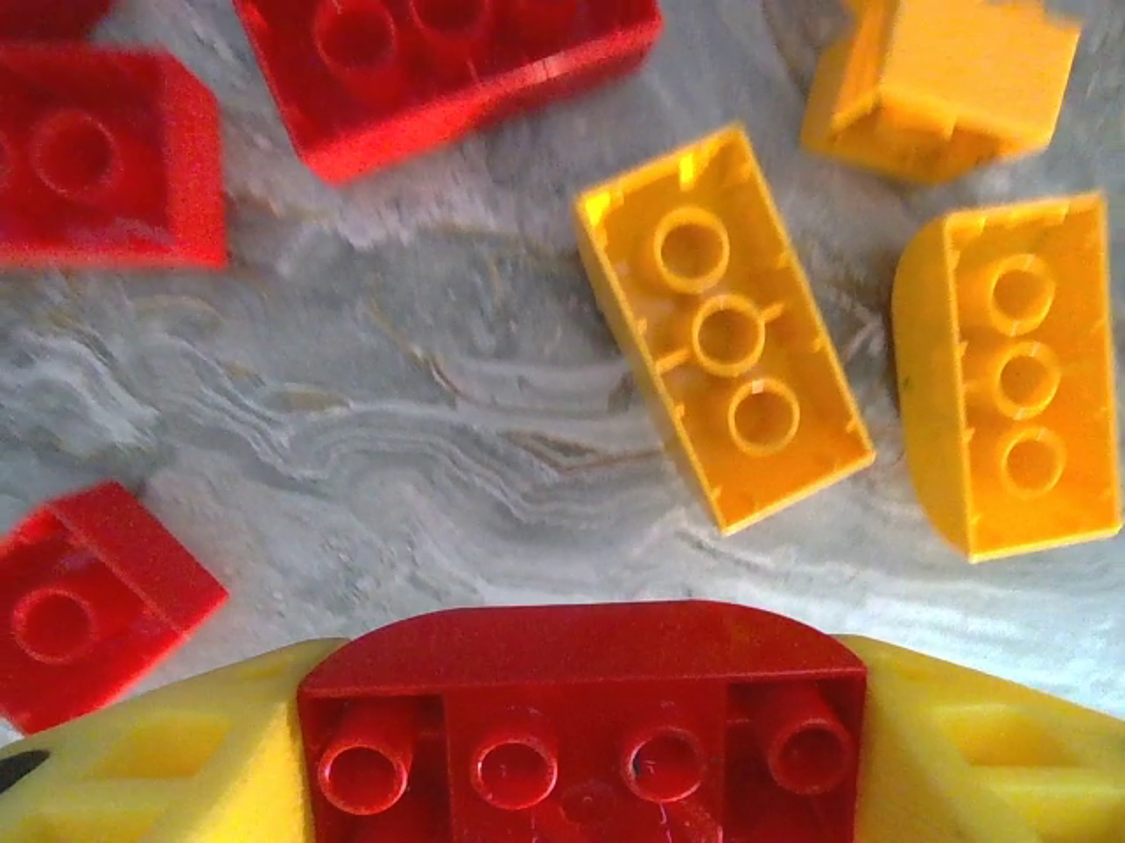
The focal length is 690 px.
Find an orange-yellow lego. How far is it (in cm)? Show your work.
Location: (689, 259)
Edges: (650, 164), (791, 501)
Size in the image = √((791 - 650)² + (501 - 164)²) = 365 px
Real size ≈ 6.4 cm
Depth = focal length · real size / size in the image = 690 · 6.4 / 365 = 12.1 cm
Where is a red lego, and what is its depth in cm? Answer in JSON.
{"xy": [102, 592], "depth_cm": 11.5}
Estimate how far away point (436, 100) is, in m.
0.111
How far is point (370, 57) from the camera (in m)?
0.113
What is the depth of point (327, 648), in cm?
8.9
